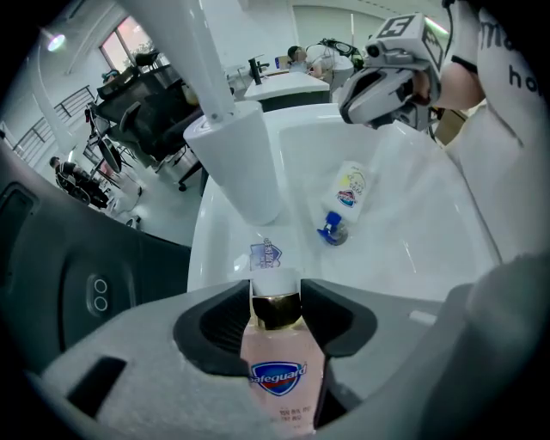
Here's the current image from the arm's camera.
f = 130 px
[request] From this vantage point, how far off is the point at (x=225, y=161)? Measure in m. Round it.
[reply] Roughly 0.07m from the viewpoint.
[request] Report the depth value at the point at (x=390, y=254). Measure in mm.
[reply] That's 242mm.
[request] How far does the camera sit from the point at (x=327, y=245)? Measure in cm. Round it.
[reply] Roughly 28cm from the viewpoint.
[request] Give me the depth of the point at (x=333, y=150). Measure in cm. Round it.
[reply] Roughly 28cm.
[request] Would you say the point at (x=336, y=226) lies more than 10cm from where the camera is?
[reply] Yes
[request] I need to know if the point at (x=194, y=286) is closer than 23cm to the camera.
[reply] Yes
